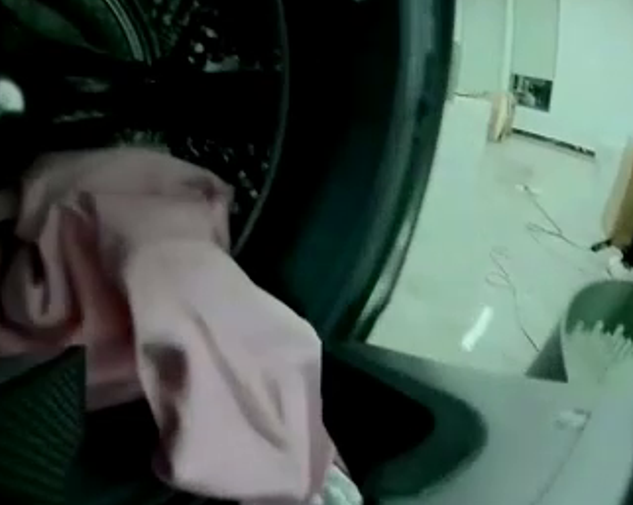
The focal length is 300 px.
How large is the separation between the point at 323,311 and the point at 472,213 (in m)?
1.970

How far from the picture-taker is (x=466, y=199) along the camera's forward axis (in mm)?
2055

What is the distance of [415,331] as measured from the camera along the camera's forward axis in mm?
1060

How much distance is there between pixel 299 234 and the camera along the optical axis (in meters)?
0.209

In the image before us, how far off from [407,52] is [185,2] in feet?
1.045

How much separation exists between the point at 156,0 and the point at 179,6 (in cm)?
5.5

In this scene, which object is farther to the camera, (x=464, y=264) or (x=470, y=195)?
(x=470, y=195)

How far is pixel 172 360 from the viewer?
0.364 feet

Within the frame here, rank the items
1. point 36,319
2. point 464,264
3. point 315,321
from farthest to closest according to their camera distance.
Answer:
point 464,264
point 315,321
point 36,319

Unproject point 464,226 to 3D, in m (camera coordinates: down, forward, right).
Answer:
(-0.127, 1.732, 0.856)

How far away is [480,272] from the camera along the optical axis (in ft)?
4.537

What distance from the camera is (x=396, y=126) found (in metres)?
0.173

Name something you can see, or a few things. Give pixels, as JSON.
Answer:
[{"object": "pink garment", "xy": [183, 327]}]

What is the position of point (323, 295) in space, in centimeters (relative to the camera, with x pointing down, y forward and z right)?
(2.9, 20.5, 0.5)

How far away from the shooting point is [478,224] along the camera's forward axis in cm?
176.3

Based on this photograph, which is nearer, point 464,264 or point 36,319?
point 36,319

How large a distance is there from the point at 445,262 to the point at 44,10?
159.1 centimetres

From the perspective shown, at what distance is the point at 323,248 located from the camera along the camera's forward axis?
0.203 metres
